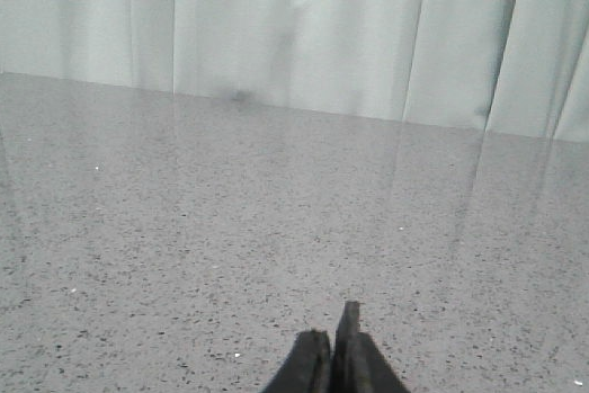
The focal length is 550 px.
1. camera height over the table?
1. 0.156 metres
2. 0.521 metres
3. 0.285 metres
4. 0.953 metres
1. 0.156 metres
